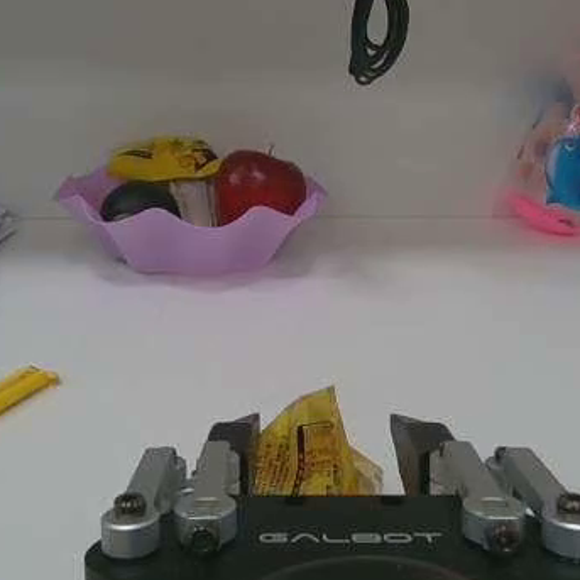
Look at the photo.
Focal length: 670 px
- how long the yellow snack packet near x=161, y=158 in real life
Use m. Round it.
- ~0.09m
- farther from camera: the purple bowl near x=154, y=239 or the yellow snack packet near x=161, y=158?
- The yellow snack packet
